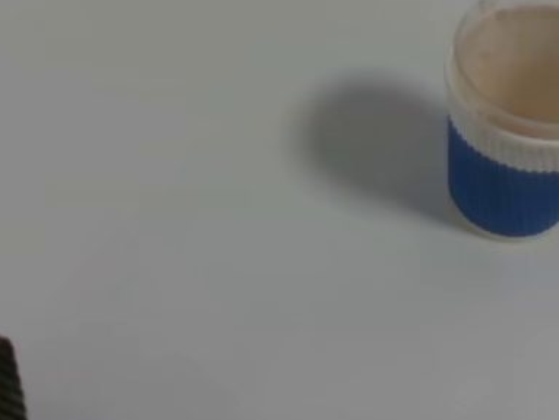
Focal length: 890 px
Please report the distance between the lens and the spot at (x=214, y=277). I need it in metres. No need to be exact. 0.40 metres
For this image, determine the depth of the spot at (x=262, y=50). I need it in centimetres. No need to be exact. 48 centimetres
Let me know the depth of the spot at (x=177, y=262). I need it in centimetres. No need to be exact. 40 centimetres
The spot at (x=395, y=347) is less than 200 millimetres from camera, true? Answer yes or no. no
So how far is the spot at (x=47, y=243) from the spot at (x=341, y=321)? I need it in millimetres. 140 millimetres
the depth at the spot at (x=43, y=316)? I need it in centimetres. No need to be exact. 39 centimetres
